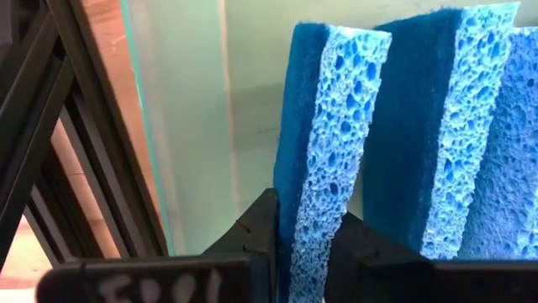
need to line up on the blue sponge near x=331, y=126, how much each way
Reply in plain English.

For a straight-on approach to the blue sponge near x=331, y=126, shift the end effector 0.2 inches to the right and 1.6 inches up.

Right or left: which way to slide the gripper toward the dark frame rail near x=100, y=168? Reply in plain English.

The side of the gripper that the dark frame rail near x=100, y=168 is on is the left.

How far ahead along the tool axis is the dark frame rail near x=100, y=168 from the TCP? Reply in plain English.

The forward distance from the fingertips along the tool axis to the dark frame rail near x=100, y=168 is 1.6 inches.

